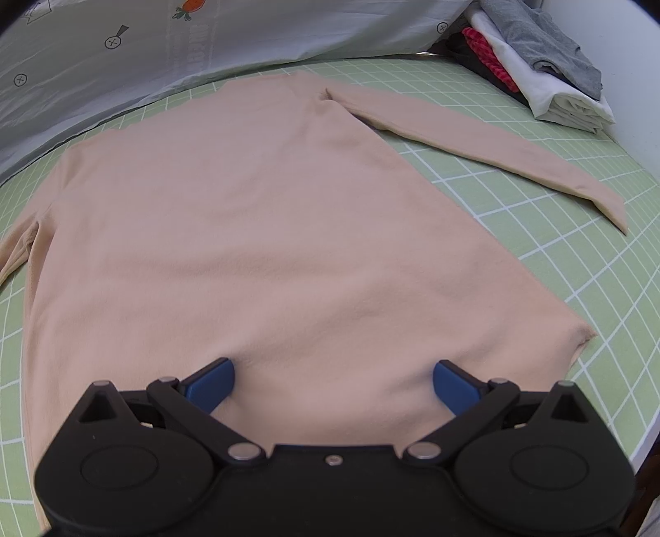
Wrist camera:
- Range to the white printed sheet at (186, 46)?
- Roughly 334 millimeters from the viewpoint.
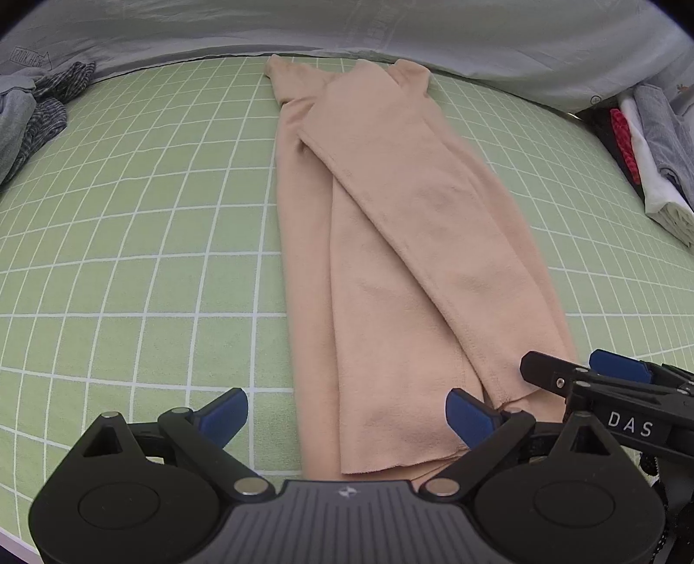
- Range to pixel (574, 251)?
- Roughly 271 millimeters from the viewpoint.
